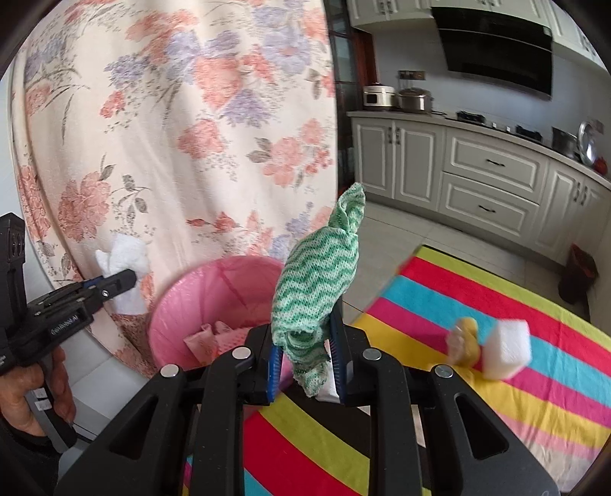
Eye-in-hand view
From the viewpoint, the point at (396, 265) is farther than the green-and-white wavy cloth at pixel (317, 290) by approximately 123.5 centimeters.
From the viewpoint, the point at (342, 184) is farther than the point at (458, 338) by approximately 194.2 centimeters.
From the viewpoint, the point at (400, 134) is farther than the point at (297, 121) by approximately 98.7 centimeters.
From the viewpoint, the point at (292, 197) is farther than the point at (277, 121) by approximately 10.8 centimeters.
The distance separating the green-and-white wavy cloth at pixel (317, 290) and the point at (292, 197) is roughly 45.6 centimeters.
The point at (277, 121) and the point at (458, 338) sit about 49.2 centimeters from each other.
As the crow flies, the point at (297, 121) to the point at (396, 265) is 110.5 centimeters.
